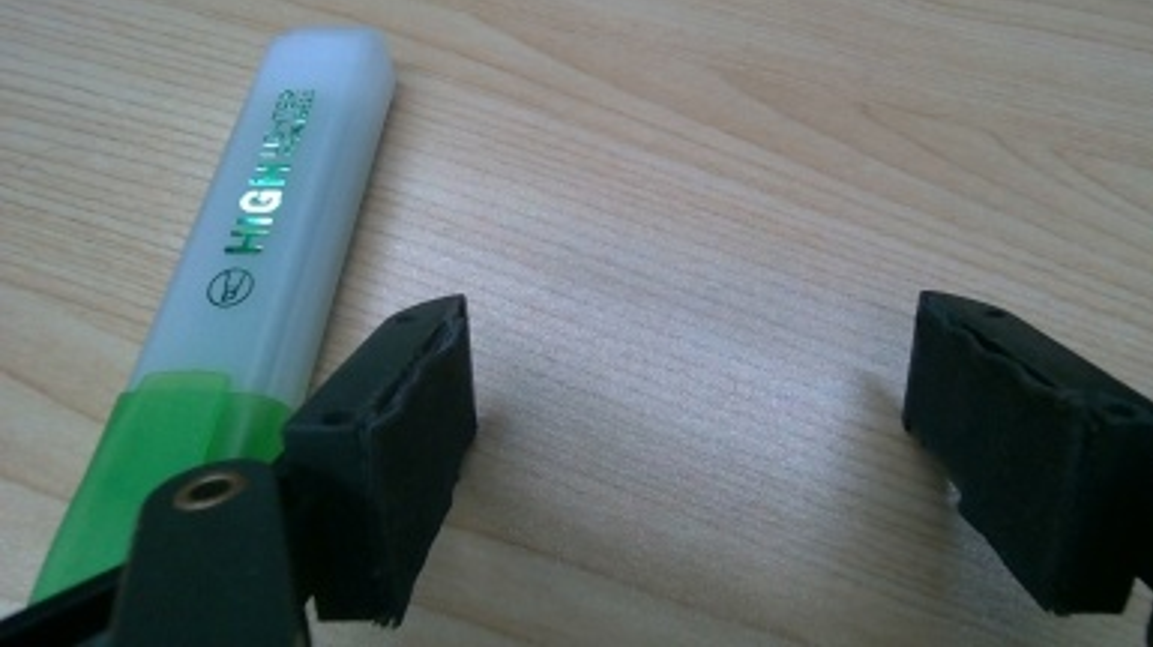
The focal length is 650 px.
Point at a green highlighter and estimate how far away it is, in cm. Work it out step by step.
Location: (217, 384)
Opposite edges: (166, 298), (314, 363)
Span in pixels = √((314 - 166)² + (363 - 298)²) = 162 px
Actual span ≈ 2.5 cm
Distance from the camera = focal length × actual span / span in pixels = 650 × 2.5 / 162 = 10.0 cm
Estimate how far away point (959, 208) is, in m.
0.127
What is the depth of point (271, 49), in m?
0.130
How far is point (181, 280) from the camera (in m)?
0.103
